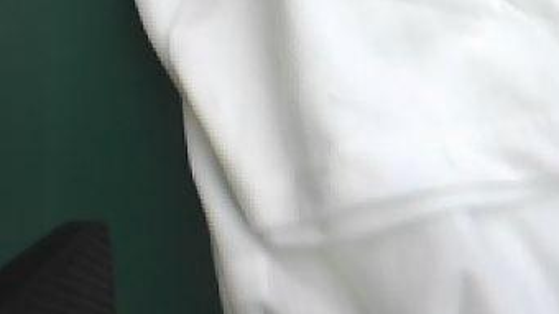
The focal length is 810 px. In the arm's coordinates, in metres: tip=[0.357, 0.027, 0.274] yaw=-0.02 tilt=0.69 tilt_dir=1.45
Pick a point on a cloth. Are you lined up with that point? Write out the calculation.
Cloth: at (429, 112)
Going straight down, the gripper lands at: (330, 310)
Gap right in the picture: about 0.039 m
Gap up in the picture: about 0.070 m
Picture right, in the arm's axes = (cos(yaw), sin(yaw)) = (cos(-0.02), sin(-0.02)) = (1.000, -0.020)
Picture up, in the arm's axes = (-sin(yaw), cos(yaw)) = (0.020, 1.000)
Move = gap right * picture right + gap up * picture up = 0.039 * (1.000, -0.020) + 0.070 * (0.020, 1.000) = (0.040, 0.069) m
New position = tip + move = (0.357, 0.027) + (0.040, 0.069) = (0.397, 0.096) m
Length of the move = sqrt(0.040^2 + 0.069^2) = 0.080 m
Lined up (within 0.02 m)? 0.080 >= 0.02, so no
